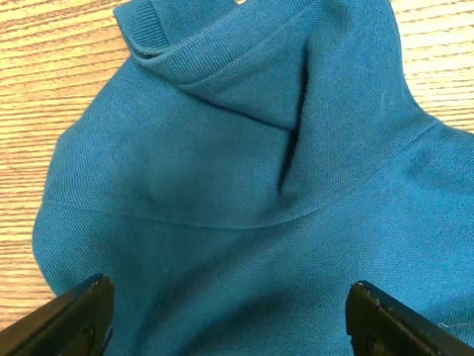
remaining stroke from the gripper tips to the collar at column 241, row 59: 8.6 centimetres.
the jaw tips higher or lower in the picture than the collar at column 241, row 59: Lower.
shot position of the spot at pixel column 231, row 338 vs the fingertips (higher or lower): Lower.
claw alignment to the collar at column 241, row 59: Right by 0.5 centimetres / up by 5.6 centimetres.
